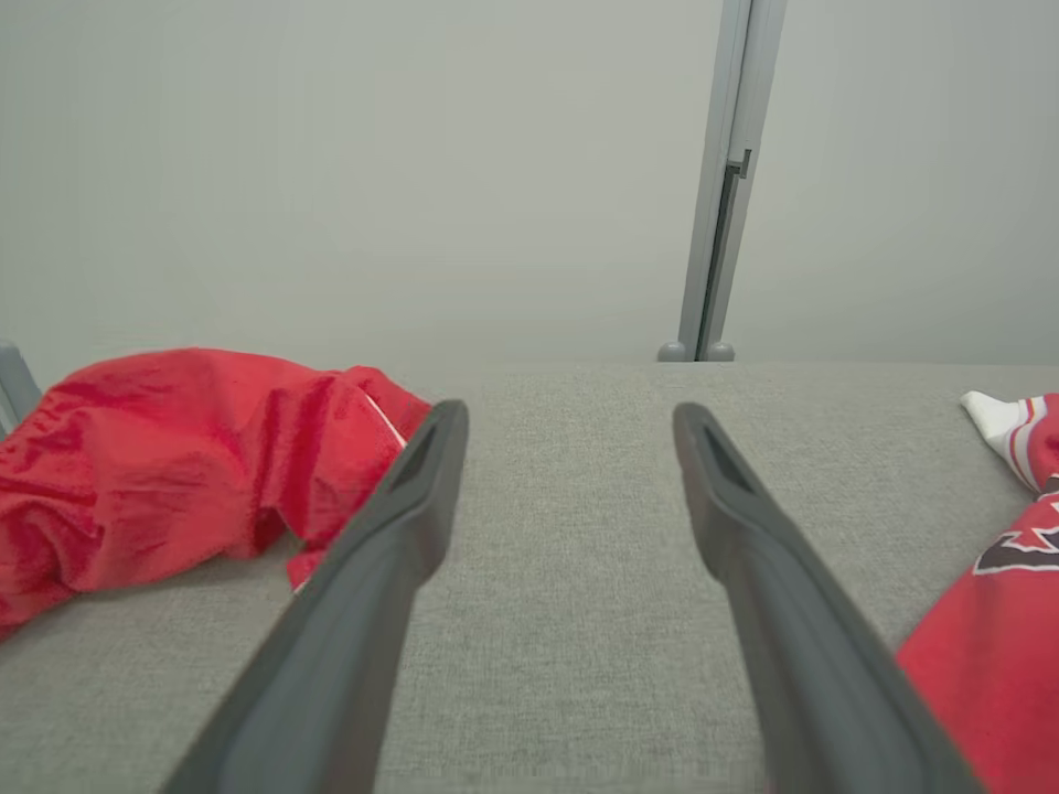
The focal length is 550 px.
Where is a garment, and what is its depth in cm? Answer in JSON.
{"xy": [192, 450], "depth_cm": 23.5}
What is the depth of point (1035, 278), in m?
0.76
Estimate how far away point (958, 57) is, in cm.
61.7
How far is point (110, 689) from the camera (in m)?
0.21
